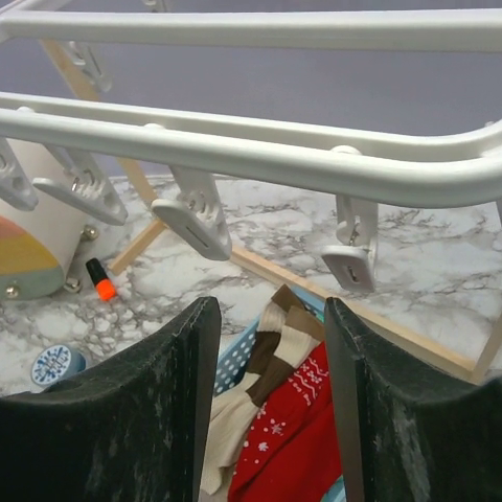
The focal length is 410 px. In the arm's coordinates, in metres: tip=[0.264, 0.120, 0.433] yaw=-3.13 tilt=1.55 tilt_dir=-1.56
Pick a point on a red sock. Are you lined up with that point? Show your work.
Red sock: at (290, 405)
Where the gripper would land if lowered straight down: (356, 496)
Gap right in the picture ≈ -0.061 m
Gap up in the picture ≈ 0.087 m
Picture right, in the arm's axes = (cos(yaw), sin(yaw)) = (cos(-3.13), sin(-3.13)) = (-1.000, -0.012)
Picture up, in the arm's axes = (-sin(yaw), cos(yaw)) = (0.012, -1.000)
Move = gap right × picture right + gap up × picture up = -0.061 × (-1.000, -0.012) + 0.087 × (0.012, -1.000) = (0.062, -0.086) m
New position = tip + move = (0.264, 0.120) + (0.062, -0.086) = (0.326, 0.034) m
Distance to move = √(0.062² + (-0.086)²) = 0.106 m
Lined up (within 0.02 m)? 0.106 ≥ 0.02, so no
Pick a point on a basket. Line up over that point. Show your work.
Basket: at (232, 361)
Where the gripper would land if lowered straight down: (356, 496)
Gap right in the picture ≈ -0.136 m
Gap up in the picture ≈ 0.150 m
Picture right, in the arm's axes = (cos(yaw), sin(yaw)) = (cos(-3.13), sin(-3.13)) = (-1.000, -0.012)
Picture up, in the arm's axes = (-sin(yaw), cos(yaw)) = (0.012, -1.000)
Move = gap right × picture right + gap up × picture up = -0.136 × (-1.000, -0.012) + 0.150 × (0.012, -1.000) = (0.138, -0.148) m
New position = tip + move = (0.264, 0.120) + (0.138, -0.148) = (0.402, -0.028) m
Distance to move = √(0.138² + (-0.148)²) = 0.202 m
Lined up to begin with (within 0.02 m)? 0.202 ≥ 0.02, so no
